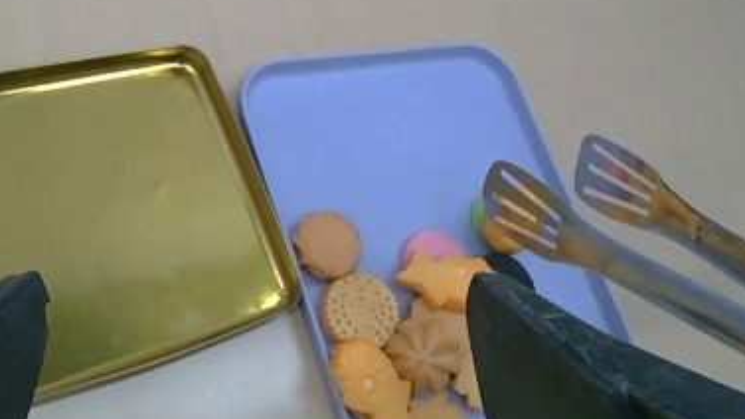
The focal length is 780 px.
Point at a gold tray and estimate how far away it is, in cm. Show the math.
Location: (103, 176)
Opposite edges: (57, 65), (153, 365)
Apparent span = sqrt((153 - 57)^2 + (365 - 65)^2) = 315 px
Actual span: about 17.8 cm
Depth = focal length * actual span / apparent span = 780 * 17.8 / 315 = 44.1 cm
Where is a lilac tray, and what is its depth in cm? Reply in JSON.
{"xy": [388, 141], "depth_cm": 51.1}
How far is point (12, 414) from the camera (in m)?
0.13
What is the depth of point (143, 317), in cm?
40.7
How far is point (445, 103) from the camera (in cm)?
54.2
